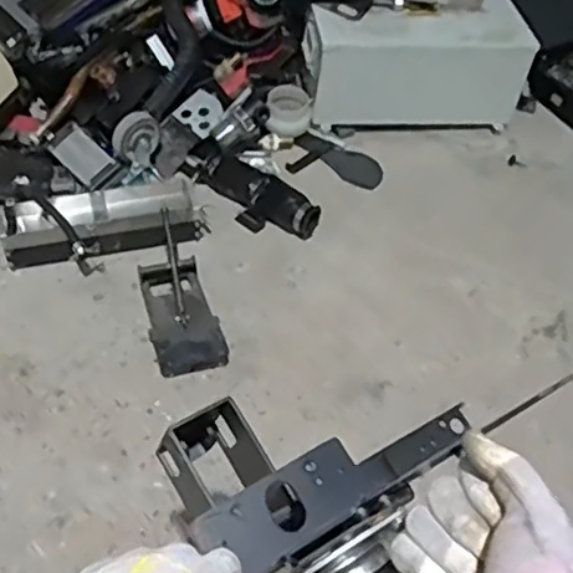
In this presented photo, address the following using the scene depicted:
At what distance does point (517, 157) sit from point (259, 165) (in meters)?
0.517

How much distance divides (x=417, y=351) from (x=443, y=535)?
0.782m

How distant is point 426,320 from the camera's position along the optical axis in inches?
48.51

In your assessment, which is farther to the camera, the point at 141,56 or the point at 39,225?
the point at 141,56

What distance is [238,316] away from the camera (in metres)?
1.204

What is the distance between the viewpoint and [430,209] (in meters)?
1.407

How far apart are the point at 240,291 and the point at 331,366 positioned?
0.205 metres

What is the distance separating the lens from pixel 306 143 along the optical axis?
1.513m

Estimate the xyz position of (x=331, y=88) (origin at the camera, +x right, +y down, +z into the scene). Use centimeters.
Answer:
(8.7, -39.2, 147.3)

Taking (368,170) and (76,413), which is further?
(368,170)

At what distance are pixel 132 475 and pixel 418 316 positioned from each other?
54.2 centimetres

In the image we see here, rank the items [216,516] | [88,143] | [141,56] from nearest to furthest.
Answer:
[216,516], [88,143], [141,56]

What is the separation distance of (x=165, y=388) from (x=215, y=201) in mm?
426

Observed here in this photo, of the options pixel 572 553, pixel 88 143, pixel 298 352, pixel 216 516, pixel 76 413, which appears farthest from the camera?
pixel 88 143

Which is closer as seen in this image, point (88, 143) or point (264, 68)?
point (88, 143)

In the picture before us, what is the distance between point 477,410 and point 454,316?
0.599ft

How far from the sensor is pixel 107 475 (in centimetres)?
99.9

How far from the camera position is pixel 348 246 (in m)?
1.334

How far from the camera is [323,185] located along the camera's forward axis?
4.644ft

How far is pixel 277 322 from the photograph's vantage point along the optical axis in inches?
47.82

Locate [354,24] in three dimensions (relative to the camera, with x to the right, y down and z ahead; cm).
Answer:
(13.0, -50.7, 144.2)

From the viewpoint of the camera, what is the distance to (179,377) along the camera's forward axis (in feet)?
3.677

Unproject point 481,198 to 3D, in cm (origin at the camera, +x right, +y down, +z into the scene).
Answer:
(37.1, -16.8, 142.8)
